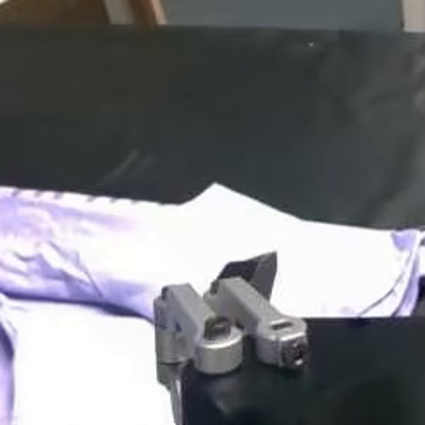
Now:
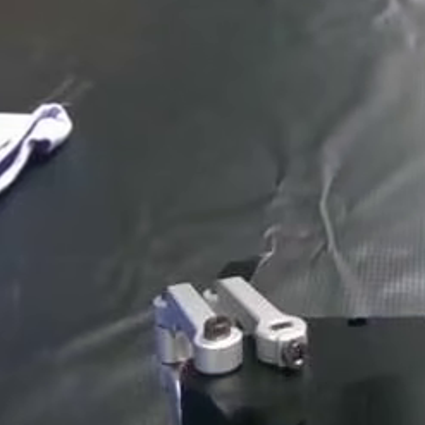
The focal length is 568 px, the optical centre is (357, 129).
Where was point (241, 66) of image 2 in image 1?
[289, 143]
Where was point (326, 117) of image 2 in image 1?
[367, 203]
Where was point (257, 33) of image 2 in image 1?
[304, 108]
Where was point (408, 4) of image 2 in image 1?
out of view
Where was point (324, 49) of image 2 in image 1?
[367, 127]
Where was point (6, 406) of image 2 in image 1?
out of view
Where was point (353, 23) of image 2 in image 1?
[396, 99]
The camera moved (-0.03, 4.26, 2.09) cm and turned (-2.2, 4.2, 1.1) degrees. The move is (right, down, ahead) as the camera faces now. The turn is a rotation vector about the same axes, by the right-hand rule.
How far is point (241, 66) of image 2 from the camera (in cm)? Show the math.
In image 1: (289, 143)
Lens distortion: small
Corrected for the turn = (289, 143) rotated by (2.2, -4.2, -1.1) degrees = (246, 123)
Disparity in y = 123 − 66 = 57 px
Pixels from centre = 123 − 129 = -6 px
Depth = (focal length × move down − pixels from centre × move ahead) / disparity = (568 × 4.26 − (-6) × 2.09) / 57 = (2419.68 − (-12.54)) / 57 = 2432.22 / 57 = 42.7 cm
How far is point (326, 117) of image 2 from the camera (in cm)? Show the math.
In image 1: (367, 203)
Lens distortion: small
Corrected for the turn = (367, 203) rotated by (2.2, -4.2, -1.1) degrees = (327, 181)
Disparity in y = 181 − 117 = 64 px
Pixels from centre = 181 − 129 = 52 px
Depth = (focal length × move down − pixels from centre × move ahead) / disparity = (568 × 4.26 − 52 × 2.09) / 64 = (2419.68 − 108.68) / 64 = 2311 / 64 = 36.1 cm
